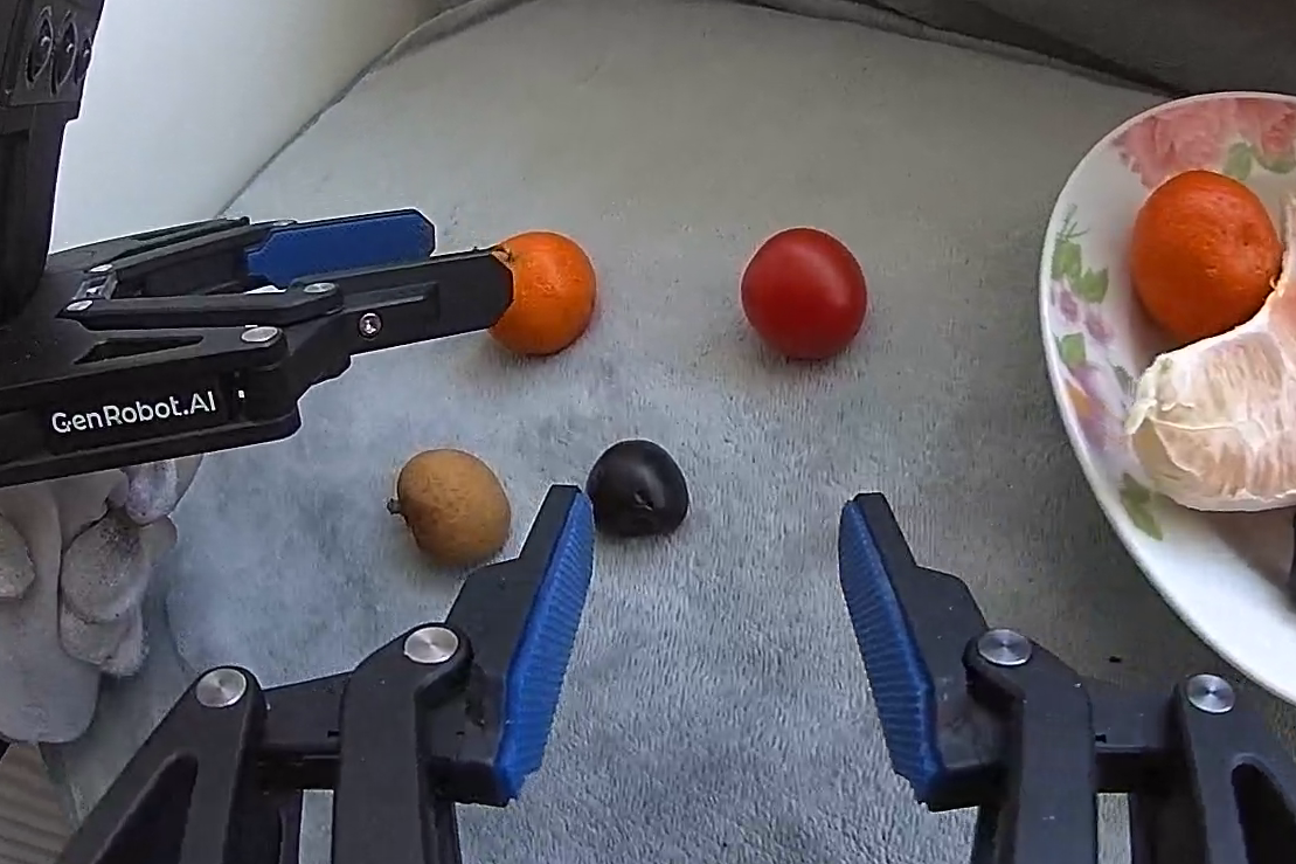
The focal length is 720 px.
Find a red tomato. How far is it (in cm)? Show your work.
Pixel: (804, 294)
Edge pixels: (767, 239), (843, 352)
Size in the image = √((843 − 767)² + (352 − 239)²) = 136 px
Physical size ≈ 3.4 cm
Distance = focal length × physical size ÷ size in the image = 720 × 3.4 ÷ 136 = 18.0 cm
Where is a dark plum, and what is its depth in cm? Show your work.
Pixel: (637, 486)
Edge pixels: (634, 439), (640, 538)
Size in the image = √((640 − 634)² + (538 − 439)²) = 99 px
Physical size ≈ 2.3 cm
Distance = focal length × physical size ÷ size in the image = 720 × 2.3 ÷ 99 = 16.7 cm
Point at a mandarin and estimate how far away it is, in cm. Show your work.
Pixel: (543, 294)
Edge pixels: (540, 357), (551, 232)
Size in the image = √((551 − 540)² + (357 − 232)²) = 125 px
Physical size ≈ 3.6 cm
Distance = focal length × physical size ÷ size in the image = 720 × 3.6 ÷ 125 = 20.7 cm
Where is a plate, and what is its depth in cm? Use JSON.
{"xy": [1231, 642], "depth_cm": 9.0}
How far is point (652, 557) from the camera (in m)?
0.16
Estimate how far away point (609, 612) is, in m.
0.15
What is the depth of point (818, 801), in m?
0.12
